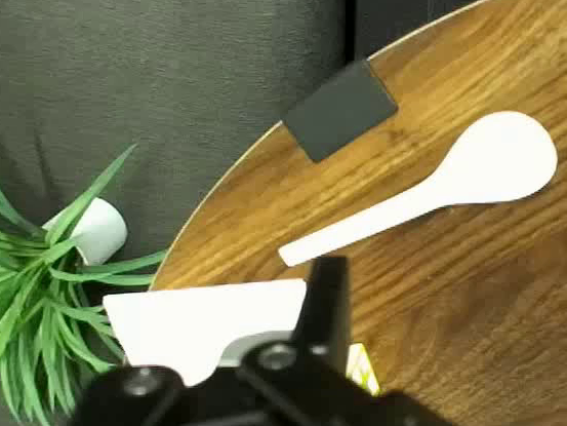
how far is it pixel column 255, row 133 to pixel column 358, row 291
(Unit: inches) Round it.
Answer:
Just about 30 inches.
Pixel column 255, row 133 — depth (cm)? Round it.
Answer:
It's about 112 centimeters away.
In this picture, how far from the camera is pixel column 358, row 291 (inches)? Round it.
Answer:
That's 15 inches.
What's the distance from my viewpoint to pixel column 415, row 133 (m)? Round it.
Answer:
Roughly 0.32 meters from the viewpoint.
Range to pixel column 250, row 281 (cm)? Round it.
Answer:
It's 39 centimeters away.
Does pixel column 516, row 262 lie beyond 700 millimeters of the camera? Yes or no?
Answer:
No.
